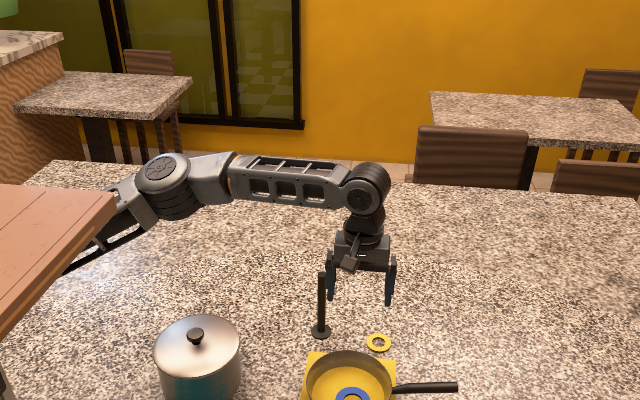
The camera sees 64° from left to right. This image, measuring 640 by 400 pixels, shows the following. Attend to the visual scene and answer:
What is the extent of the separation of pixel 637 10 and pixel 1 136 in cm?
364.5

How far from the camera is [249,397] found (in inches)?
43.10

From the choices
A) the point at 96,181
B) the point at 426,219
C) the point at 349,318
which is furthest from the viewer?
the point at 96,181

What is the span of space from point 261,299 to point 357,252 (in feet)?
1.970

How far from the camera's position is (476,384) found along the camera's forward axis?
44.43 inches

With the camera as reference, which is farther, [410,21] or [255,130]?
[255,130]

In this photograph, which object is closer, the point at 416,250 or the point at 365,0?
the point at 416,250

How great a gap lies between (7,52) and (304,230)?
1977 mm

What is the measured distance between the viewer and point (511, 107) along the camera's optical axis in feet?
8.783

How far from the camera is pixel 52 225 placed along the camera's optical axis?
70.9 centimetres

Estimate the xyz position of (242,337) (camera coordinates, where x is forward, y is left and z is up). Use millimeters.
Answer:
(1243, 187, -332)

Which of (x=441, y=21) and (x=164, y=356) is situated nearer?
(x=164, y=356)

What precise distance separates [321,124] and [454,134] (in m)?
1.826

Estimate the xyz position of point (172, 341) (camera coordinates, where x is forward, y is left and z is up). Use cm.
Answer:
(107.2, 30.7, -29.4)

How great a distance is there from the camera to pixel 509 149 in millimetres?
2004

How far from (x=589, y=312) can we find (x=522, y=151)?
0.831m

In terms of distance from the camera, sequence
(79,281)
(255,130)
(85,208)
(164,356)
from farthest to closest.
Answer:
(255,130), (79,281), (164,356), (85,208)

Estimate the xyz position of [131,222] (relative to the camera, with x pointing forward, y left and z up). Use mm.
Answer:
(910, 333, -40)

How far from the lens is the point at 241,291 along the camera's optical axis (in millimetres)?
1388

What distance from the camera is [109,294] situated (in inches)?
54.06

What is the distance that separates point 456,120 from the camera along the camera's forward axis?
99.03 inches

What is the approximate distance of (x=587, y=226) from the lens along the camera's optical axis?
65.95 inches

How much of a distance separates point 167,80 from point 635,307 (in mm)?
2594
